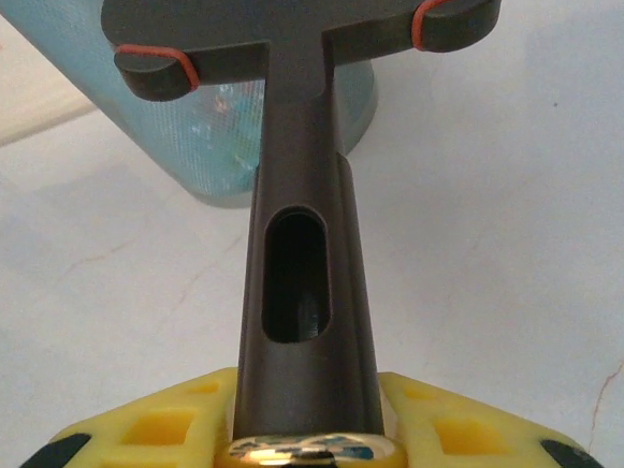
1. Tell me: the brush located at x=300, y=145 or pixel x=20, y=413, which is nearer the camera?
Should be the brush located at x=300, y=145.
